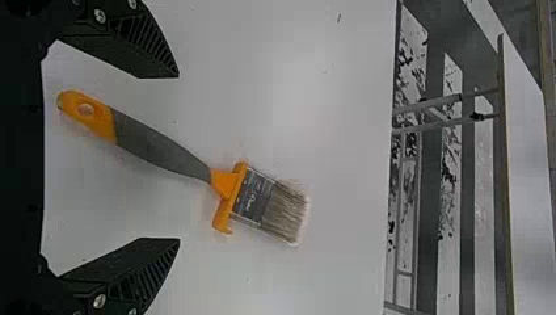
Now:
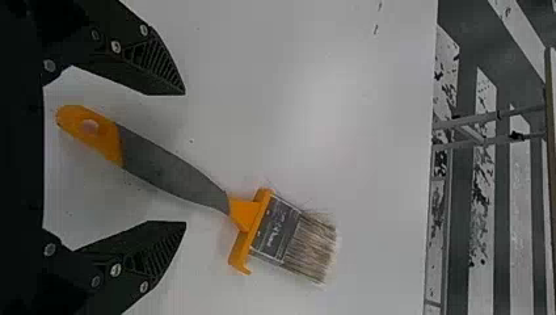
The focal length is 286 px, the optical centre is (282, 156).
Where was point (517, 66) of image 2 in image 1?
[481, 50]
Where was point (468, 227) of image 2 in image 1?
[438, 204]
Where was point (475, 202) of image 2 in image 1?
[443, 180]
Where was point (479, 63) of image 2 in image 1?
[446, 48]
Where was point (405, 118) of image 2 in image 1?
[367, 100]
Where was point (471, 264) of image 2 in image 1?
[440, 237]
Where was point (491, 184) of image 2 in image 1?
[457, 163]
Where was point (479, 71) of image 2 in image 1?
[446, 56]
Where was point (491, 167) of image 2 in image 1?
[457, 147]
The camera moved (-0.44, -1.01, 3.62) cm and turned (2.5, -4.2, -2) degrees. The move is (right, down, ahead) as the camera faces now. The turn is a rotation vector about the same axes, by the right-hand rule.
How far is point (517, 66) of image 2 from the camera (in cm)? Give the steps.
Match in image 1: (481, 50)
Lens distortion: small
Without the rotation = (481, 50) rotated by (-2.5, 4.2, 2) degrees = (514, 66)
Shift in x = 514 - 517 = -3 px, too small to triangulate
Estimated depth ~ 303.1 cm
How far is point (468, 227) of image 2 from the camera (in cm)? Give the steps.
Match in image 1: (438, 204)
Lens distortion: small
Without the rotation = (438, 204) rotated by (-2.5, 4.2, 2) degrees = (466, 225)
Shift in x = 466 - 468 = -2 px, too small to triangulate
Estimated depth ~ 204.3 cm
